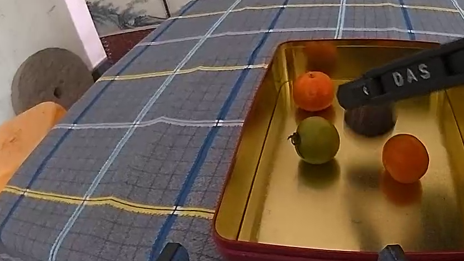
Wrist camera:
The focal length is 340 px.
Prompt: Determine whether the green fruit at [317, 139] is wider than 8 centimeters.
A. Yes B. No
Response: B

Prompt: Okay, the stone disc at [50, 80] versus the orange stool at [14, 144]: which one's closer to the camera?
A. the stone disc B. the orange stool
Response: B

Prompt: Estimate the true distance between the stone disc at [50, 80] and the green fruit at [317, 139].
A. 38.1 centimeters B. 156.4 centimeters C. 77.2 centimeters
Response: B

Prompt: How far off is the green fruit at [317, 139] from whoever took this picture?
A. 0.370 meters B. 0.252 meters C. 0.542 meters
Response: B

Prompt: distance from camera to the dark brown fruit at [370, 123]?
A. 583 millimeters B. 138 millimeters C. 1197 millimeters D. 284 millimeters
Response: D

